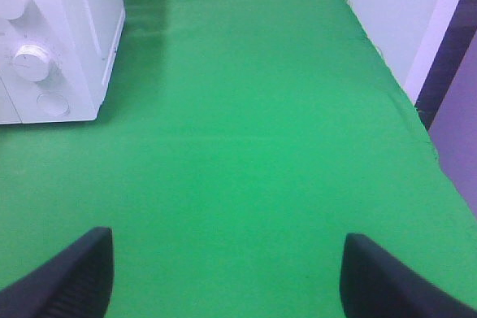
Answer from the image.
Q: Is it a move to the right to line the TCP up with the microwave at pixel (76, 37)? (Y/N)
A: N
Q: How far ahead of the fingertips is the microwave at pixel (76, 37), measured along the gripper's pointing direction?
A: 0.375 metres
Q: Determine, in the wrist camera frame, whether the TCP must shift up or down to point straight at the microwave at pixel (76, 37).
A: up
